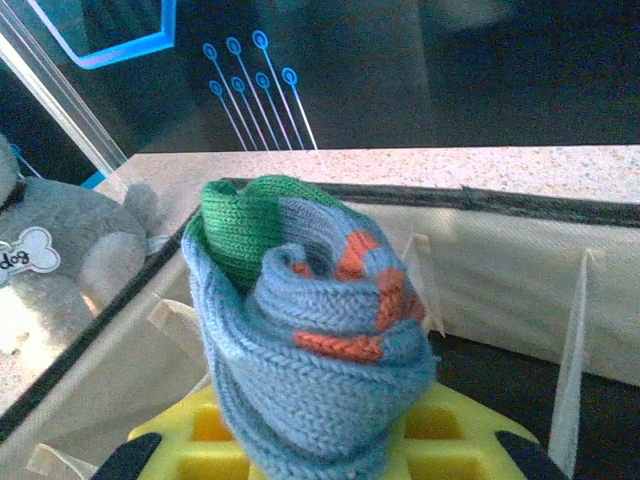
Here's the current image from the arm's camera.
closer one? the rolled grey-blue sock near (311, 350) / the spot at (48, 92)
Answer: the rolled grey-blue sock near (311, 350)
